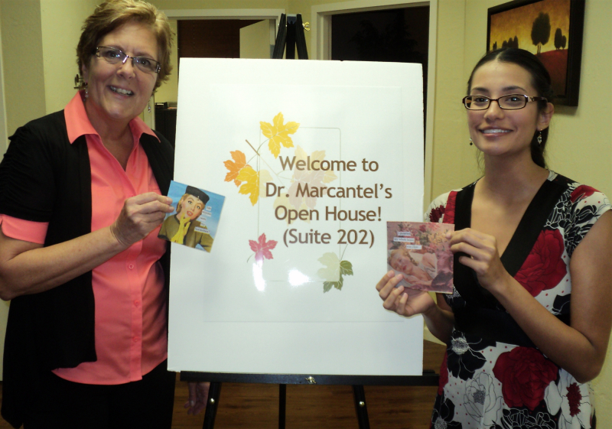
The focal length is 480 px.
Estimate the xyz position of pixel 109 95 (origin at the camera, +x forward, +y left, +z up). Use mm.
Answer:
(1193, 488, 297)

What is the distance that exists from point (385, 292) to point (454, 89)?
2.62 meters

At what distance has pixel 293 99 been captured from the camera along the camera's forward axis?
1.23m

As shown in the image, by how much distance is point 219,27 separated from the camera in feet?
21.8

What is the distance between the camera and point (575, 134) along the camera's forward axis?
2.16m

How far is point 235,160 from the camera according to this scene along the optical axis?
1218 mm

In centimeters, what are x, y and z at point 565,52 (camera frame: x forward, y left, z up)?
(214, -116, 72)

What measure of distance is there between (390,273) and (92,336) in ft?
2.42

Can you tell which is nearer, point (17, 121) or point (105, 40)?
point (105, 40)

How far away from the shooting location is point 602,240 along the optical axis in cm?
103

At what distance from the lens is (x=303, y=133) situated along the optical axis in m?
1.23

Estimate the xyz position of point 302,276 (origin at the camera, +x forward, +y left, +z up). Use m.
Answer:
(1.21, 0.01, -0.16)

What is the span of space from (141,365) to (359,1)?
3.29m

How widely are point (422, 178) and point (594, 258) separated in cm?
42

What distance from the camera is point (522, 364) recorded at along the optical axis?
43.9 inches

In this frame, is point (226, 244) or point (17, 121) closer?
point (226, 244)

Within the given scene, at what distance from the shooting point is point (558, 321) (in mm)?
1033

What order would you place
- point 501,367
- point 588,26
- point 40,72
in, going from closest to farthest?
point 501,367
point 588,26
point 40,72

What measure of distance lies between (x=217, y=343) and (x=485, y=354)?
25.8 inches

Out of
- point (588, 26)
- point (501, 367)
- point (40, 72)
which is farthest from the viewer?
point (40, 72)

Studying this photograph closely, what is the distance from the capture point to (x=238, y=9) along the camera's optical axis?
4.08 m

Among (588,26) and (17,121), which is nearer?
(588,26)

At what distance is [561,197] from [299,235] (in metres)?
0.63
